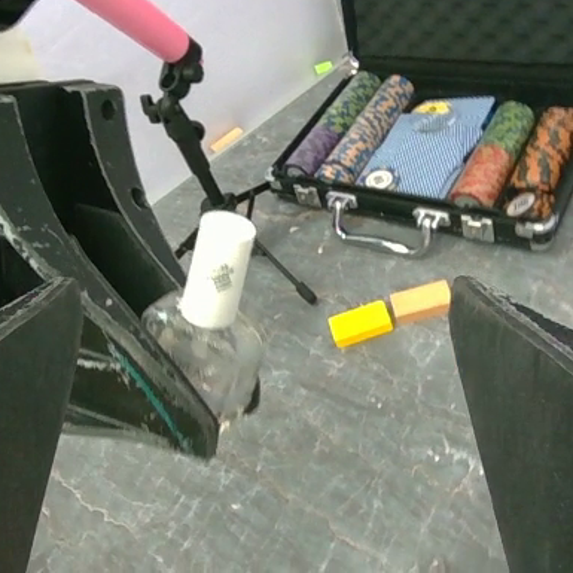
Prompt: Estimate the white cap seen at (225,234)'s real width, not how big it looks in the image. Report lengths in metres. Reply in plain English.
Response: The physical width of the white cap seen at (225,234) comes out to 0.016 m.

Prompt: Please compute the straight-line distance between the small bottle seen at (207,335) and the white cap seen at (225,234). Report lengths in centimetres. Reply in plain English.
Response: A string stretched from the small bottle seen at (207,335) to the white cap seen at (225,234) would measure 3.2 cm.

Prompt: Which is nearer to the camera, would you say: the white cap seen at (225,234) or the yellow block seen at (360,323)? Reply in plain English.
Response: Depth-wise, of the white cap seen at (225,234) and the yellow block seen at (360,323), the nearer is the white cap.

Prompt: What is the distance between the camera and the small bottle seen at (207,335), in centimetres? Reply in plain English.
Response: The range from the camera to the small bottle seen at (207,335) is 18.8 cm.

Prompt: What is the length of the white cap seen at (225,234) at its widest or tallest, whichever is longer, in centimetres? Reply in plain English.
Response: The overall length of the white cap seen at (225,234) works out to 3.4 cm.

